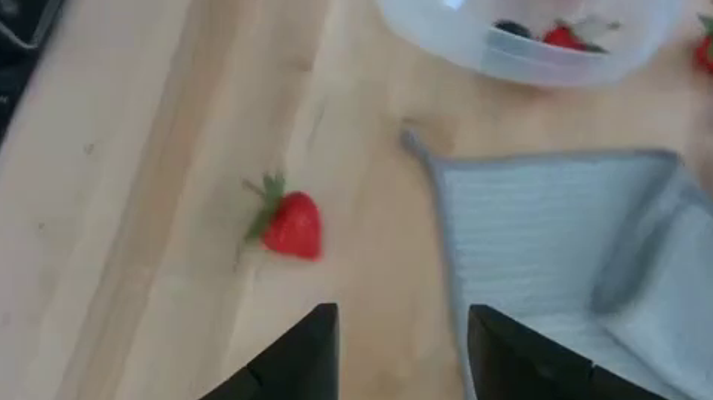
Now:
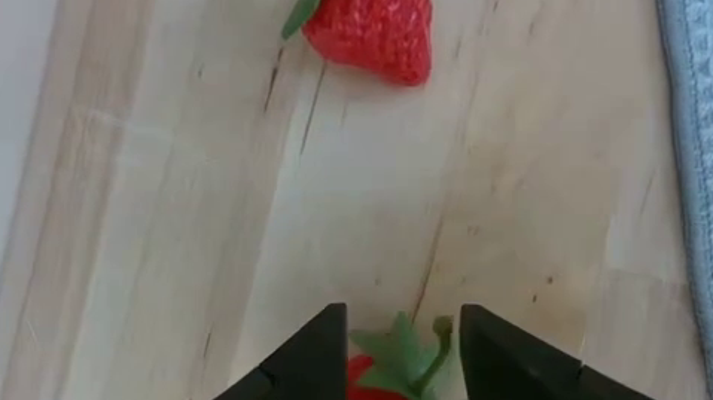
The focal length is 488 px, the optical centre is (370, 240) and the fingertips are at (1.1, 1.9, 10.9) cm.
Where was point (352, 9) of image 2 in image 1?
[282, 227]
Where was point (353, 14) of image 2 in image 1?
[283, 229]
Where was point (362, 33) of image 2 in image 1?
[287, 239]
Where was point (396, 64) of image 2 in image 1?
[304, 252]
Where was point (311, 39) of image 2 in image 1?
[261, 238]
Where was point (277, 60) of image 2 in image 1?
[242, 246]
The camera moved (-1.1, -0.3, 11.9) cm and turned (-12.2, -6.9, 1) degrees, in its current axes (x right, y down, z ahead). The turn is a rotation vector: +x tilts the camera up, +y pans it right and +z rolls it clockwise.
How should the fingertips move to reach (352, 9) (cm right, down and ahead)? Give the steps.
In image 1: (282, 227)
Lens distortion: small
With the camera's turn undone = (282, 227) rotated by (12.2, 6.9, -1) degrees = (339, 123)
Disparity in y = 123 - 9 = 114 px
Pixels from centre = 123 - 240 = -117 px
Depth = (focal length * move down - pixels from centre * move ahead) / disparity = (488 * (-0.3) - (-117) * 11.9) / 114 = (-146.4 - (-1392.3)) / 114 = 1245.9 / 114 = 10.9 cm
Right of the camera = (x - centre x) * depth / focal length = (352 - 370) * 10.9 / 488 = -0.4 cm
Down from the camera = (y - centre y) * depth / focal length = (9 - 240) * 10.9 / 488 = -5.2 cm
From the fingertips = (right, down, depth) - fingertips = (-0.4, -5.2, 10.9) - (1.1, 1.9, 10.9) = (-1.5, -7.1, 0.0) cm
Would closing now pinch that exact spot? no
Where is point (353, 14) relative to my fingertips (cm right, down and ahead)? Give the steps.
In image 1: (283, 229)
Lens distortion: small
With the camera's turn undone = (283, 229) rotated by (12.2, 6.9, -1) degrees = (340, 125)
Disparity in y = 125 - 14 = 111 px
Pixels from centre = 125 - 240 = -115 px
Depth = (focal length * move down - pixels from centre * move ahead) / disparity = (488 * (-0.3) - (-115) * 11.9) / 111 = (-146.4 - (-1368.5)) / 111 = 1222.1 / 111 = 11.0 cm
Right of the camera = (x - centre x) * depth / focal length = (353 - 370) * 11.0 / 488 = -0.4 cm
Down from the camera = (y - centre y) * depth / focal length = (14 - 240) * 11.0 / 488 = -5.1 cm
From the fingertips = (right, down, depth) - fingertips = (-0.4, -5.1, 11.0) - (1.1, 1.9, 10.9) = (-1.5, -7.0, 0.1) cm
Would closing now pinch that exact spot? no
